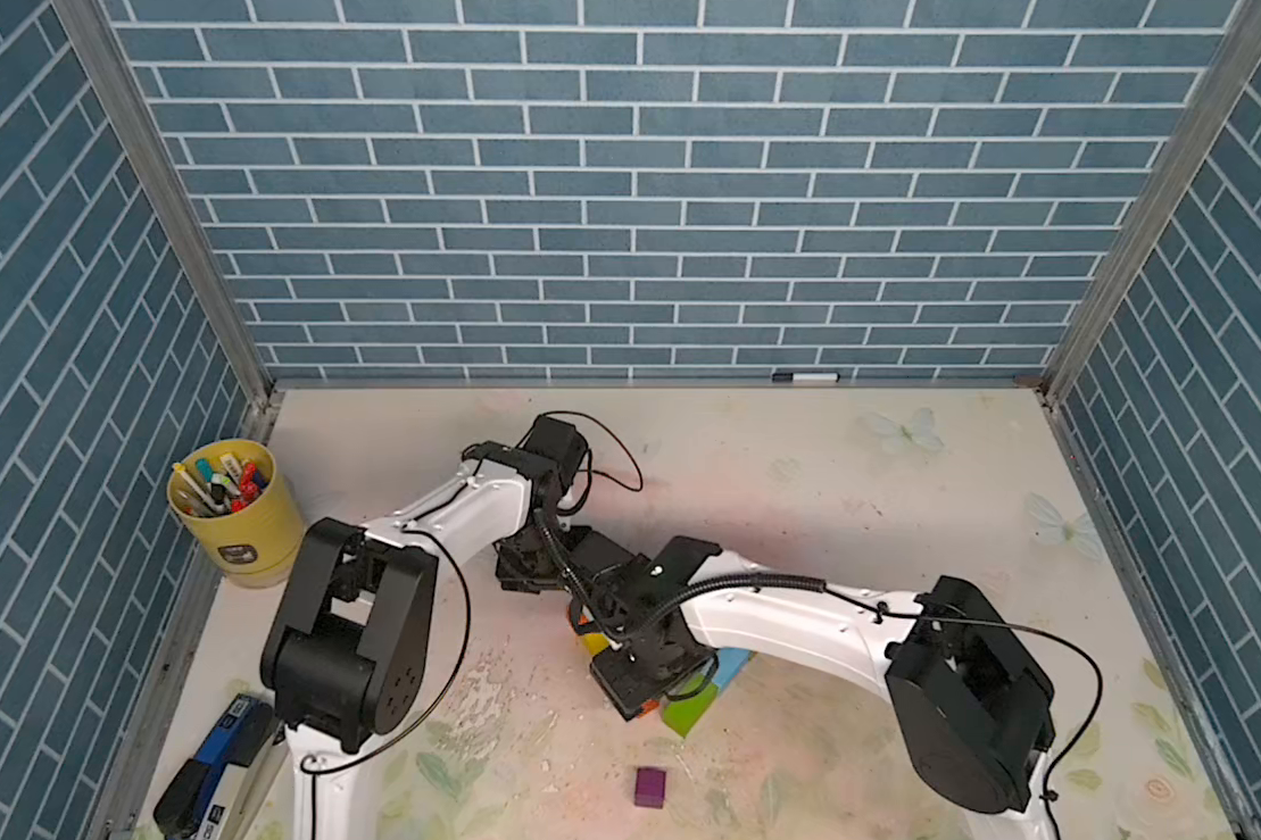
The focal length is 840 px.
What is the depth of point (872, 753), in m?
0.894
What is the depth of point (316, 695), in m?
0.552
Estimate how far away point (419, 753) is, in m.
0.888
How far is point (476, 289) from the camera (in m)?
1.146
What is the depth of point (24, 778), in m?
0.786
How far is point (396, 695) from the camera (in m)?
0.555
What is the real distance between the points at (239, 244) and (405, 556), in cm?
71.4
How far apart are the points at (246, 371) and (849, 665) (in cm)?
101.0
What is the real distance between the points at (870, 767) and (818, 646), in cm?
38.8
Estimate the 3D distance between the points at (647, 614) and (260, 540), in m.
0.499
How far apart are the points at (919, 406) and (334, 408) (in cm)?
85.4
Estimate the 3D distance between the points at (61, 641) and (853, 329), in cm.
103.1
